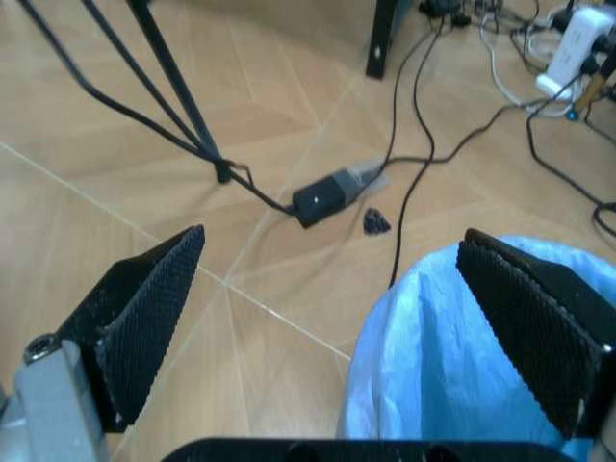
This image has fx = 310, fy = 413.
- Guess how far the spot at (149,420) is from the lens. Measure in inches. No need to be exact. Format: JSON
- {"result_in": 16}
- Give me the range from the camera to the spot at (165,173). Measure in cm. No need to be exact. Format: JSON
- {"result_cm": 65}
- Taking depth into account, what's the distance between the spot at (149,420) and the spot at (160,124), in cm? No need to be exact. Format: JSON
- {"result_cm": 53}
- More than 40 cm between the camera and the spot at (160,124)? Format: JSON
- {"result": true}
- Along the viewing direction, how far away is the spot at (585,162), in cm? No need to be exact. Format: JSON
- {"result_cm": 74}
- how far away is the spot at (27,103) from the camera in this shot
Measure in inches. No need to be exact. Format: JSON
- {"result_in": 30}
